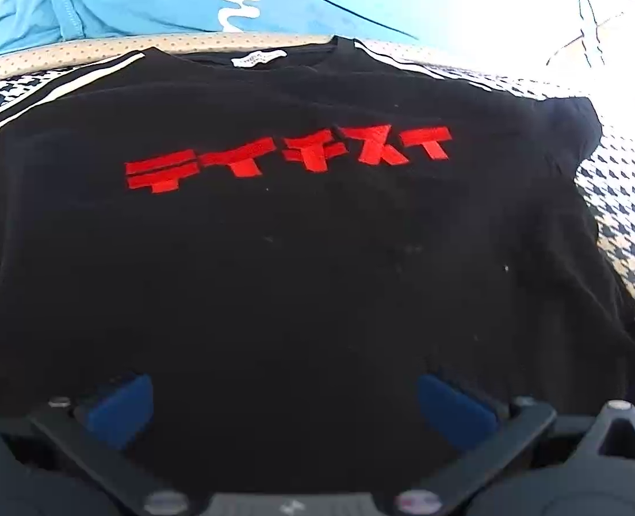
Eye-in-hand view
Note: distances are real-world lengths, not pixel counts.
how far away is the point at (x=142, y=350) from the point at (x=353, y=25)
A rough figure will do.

Approx. 365 millimeters.

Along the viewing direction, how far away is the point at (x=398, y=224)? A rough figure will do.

Approx. 229 millimeters.

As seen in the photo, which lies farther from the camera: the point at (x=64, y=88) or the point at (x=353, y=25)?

The point at (x=353, y=25).

